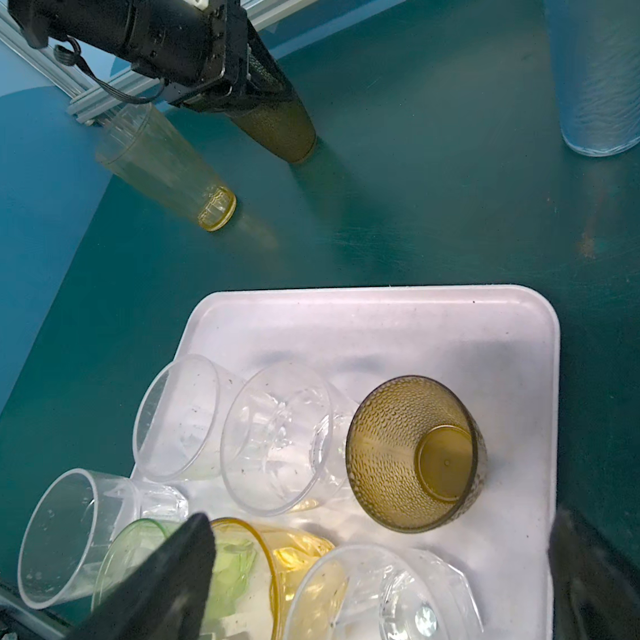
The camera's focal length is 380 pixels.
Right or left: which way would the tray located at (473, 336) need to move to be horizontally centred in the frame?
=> left
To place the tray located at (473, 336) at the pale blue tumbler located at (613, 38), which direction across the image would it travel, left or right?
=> right
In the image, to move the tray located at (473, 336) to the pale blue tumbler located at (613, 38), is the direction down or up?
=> up
